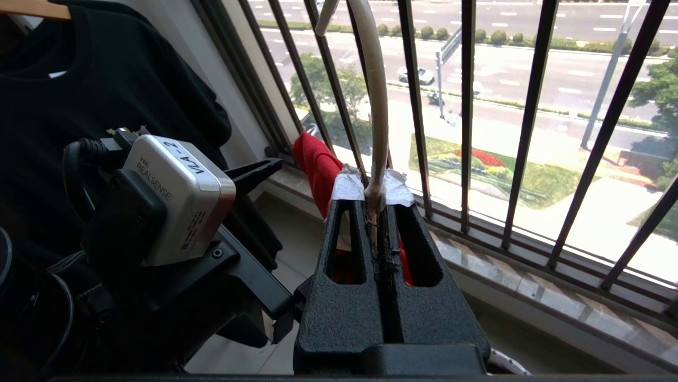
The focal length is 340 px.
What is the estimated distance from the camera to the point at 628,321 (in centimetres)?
85.8

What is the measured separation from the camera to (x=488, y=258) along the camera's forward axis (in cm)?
106.9

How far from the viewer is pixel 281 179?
1.547m

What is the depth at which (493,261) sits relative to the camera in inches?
41.70

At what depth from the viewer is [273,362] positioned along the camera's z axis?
134.7 centimetres
